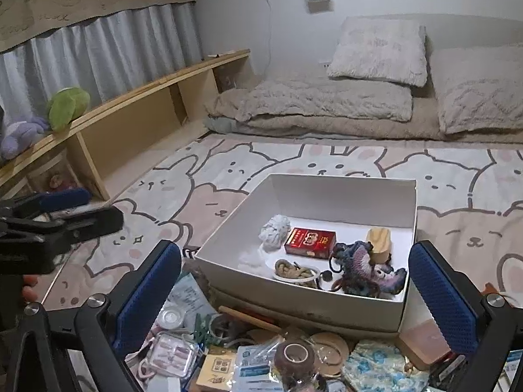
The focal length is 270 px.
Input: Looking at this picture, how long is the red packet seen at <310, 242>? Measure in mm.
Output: 90 mm.
